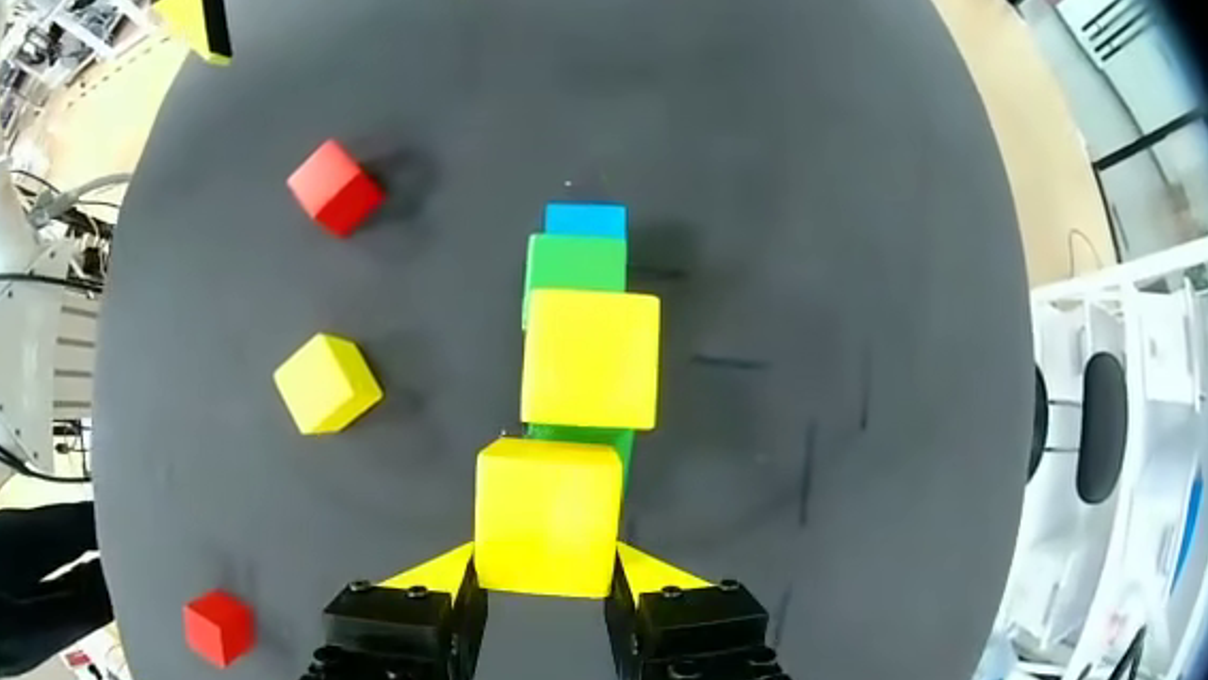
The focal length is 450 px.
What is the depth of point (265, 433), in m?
0.190
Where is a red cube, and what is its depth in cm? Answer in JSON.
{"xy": [337, 192], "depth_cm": 16.5}
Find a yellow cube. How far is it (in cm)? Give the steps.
Pixel: (593, 342)
Endpoints: (587, 424), (595, 292)
Span in the image = √((595 − 587)² + (424 − 292)²) = 132 px
True span ≈ 2.9 cm
Distance = focal length × true span ÷ span in the image = 450 × 2.9 ÷ 132 = 9.9 cm
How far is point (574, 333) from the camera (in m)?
0.099
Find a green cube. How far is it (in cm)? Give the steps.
Pixel: (574, 263)
Endpoints: (525, 281), (625, 281)
Span in the image = 625 − 525 = 100 px
True span ≈ 3.0 cm
Distance = focal length × true span ÷ span in the image = 450 × 3.0 ÷ 100 = 13.5 cm
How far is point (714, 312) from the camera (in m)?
0.188
